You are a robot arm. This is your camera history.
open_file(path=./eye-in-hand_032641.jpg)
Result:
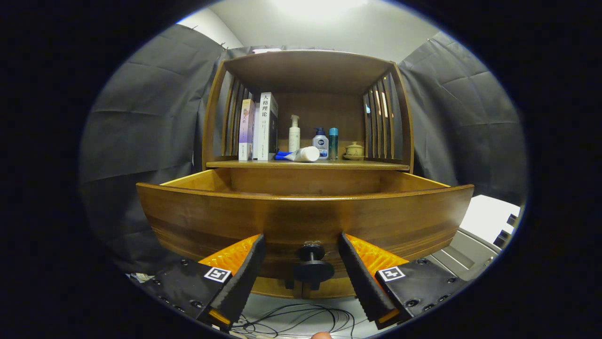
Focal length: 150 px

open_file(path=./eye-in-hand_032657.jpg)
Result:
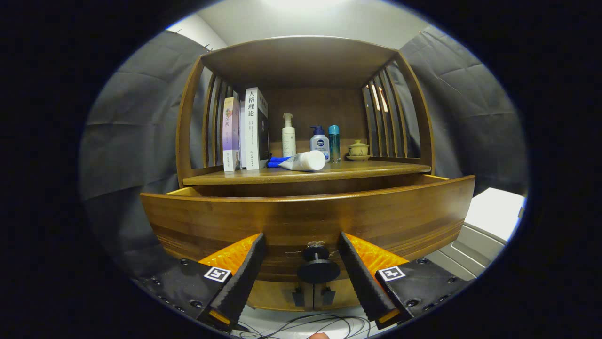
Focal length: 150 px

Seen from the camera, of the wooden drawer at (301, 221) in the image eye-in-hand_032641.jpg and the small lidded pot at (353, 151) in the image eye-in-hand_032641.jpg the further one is the small lidded pot.
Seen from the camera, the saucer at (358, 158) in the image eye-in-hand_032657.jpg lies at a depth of 49.4 cm.
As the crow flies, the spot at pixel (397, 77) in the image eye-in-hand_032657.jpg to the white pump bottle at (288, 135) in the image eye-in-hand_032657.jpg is 148.3 cm.
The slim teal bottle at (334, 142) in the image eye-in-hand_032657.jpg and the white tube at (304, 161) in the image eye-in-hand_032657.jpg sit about 25.8 cm from each other.
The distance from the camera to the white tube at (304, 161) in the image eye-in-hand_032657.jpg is 26.3 cm.
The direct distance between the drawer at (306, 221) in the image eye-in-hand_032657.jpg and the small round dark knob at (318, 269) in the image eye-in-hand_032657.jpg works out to 5.3 cm.
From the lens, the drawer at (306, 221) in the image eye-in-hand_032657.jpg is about 13.9 cm away.
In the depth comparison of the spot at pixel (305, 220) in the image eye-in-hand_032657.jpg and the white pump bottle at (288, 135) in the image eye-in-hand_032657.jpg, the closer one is the spot at pixel (305, 220) in the image eye-in-hand_032657.jpg.
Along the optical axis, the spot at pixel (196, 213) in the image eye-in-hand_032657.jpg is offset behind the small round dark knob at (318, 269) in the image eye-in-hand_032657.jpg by 3.2 cm.
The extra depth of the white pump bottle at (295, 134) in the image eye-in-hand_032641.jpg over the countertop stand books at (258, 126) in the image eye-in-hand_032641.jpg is 9.6 cm.
